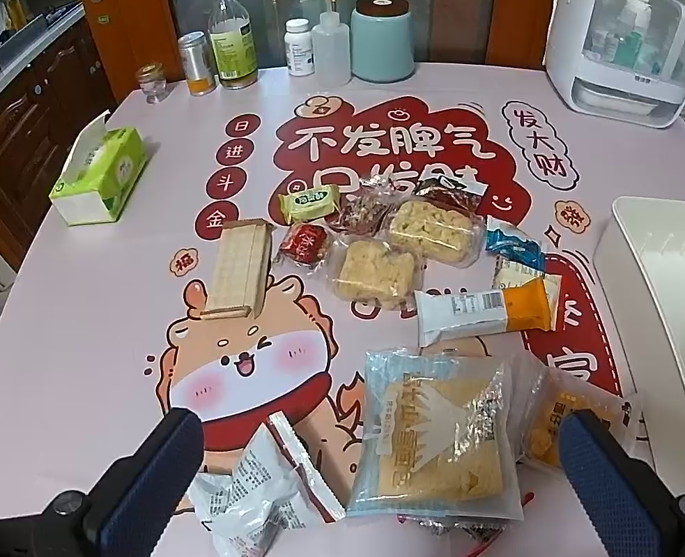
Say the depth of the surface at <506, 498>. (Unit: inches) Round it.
Approximately 11 inches.
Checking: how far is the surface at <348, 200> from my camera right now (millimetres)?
Approximately 503 millimetres.
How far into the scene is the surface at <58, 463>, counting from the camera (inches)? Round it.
Approximately 13 inches.
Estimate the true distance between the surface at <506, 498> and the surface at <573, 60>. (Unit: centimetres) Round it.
Approximately 62 centimetres.
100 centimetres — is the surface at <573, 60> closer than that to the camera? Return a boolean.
True
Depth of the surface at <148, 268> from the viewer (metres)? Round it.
Approximately 0.46 metres.
